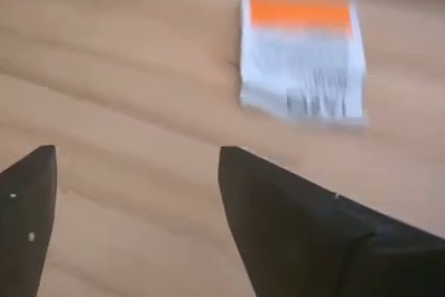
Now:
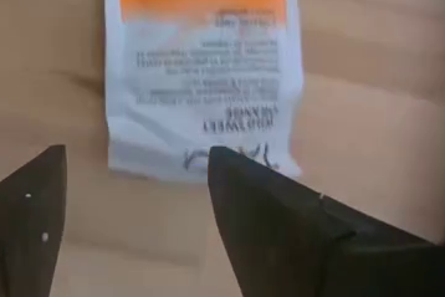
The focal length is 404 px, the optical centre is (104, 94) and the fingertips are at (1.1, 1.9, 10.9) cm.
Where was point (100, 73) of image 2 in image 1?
[237, 58]
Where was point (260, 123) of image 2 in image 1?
[337, 85]
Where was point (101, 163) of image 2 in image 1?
[236, 103]
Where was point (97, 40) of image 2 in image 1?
[236, 41]
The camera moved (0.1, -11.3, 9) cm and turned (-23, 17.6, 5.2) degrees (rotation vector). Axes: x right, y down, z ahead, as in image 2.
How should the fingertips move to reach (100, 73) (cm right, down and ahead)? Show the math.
Same point in image 1: (237, 58)
Lens distortion: small
Without the rotation = (237, 58) rotated by (23, -17.6, -5.2) degrees = (103, -123)
Parallax in y = -123 − 73 = -196 px
Pixels from centre = -123 − 94 = -217 px
Depth = (focal length × move down − pixels from centre × move ahead) / parallax = (404 × (-11.3) − (-217) × 9) / (-196) = (-4565.2 − (-1953)) / (-196) = -2612.2 / (-196) = 13.3 cm
Right of the camera = (x − centre x) × depth / focal length = (100 − 104) × 13.3 / 404 = -0.1 cm
Down from the camera = (y − centre y) × depth / focal length = (73 − 94) × 13.3 / 404 = -0.7 cm
Offset = (right, down, depth) − fingertips = (-0.1, -0.7, 13.3) − (1.1, 1.9, 10.9) = (-1.2, -2.6, 2.4) cm
Is that point where the fingertips would close? no
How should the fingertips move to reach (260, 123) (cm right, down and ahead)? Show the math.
Same point in image 1: (337, 85)
Lens distortion: small
Without the rotation = (337, 85) rotated by (23, -17.6, -5.2) degrees = (197, -93)
Parallax in y = -93 − 123 = -216 px
Pixels from centre = -93 − 94 = -187 px
Depth = (focal length × move down − pixels from centre × move ahead) / parallax = (404 × (-11.3) − (-187) × 9) / (-216) = (-4565.2 − (-1683)) / (-216) = -2882.2 / (-216) = 13.3 cm
Right of the camera = (x − centre x) × depth / focal length = (260 − 104) × 13.3 / 404 = 5.1 cm
Down from the camera = (y − centre y) × depth / focal length = (123 − 94) × 13.3 / 404 = 1.0 cm
Offset = (right, down, depth) − fingertips = (5.1, 1.0, 13.3) − (1.1, 1.9, 10.9) = (4.0, -0.9, 2.4) cm
Is that point where the fingertips would close? no
